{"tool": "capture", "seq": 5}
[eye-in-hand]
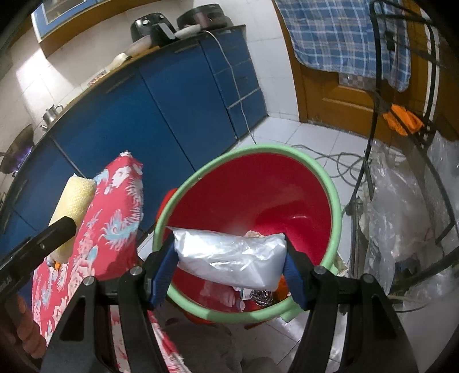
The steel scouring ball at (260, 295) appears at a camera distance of 30.0cm.
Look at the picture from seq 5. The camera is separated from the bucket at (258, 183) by 31.4cm.
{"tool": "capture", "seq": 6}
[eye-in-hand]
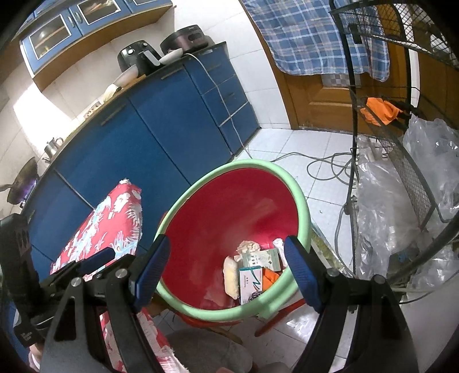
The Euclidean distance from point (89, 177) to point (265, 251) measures 76.4cm.
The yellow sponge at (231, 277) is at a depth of 34.7cm.
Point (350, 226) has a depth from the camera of 60.6cm.
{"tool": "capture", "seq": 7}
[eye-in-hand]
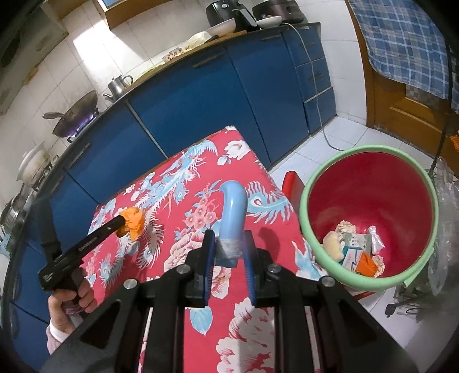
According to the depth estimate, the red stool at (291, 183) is 34.7cm from the camera.
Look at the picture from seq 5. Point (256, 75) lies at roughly 107.9cm from the camera.
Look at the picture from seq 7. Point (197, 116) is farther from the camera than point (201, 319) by 52.9cm.
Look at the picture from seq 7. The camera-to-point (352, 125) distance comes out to 101.8cm.
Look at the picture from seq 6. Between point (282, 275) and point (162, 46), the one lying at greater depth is point (162, 46).
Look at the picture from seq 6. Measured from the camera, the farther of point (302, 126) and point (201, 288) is point (302, 126).
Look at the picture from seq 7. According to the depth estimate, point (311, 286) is 6.6cm from the camera.
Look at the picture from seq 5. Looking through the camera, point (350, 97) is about 75.5cm away.
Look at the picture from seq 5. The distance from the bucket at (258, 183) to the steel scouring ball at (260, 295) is 22.1cm.
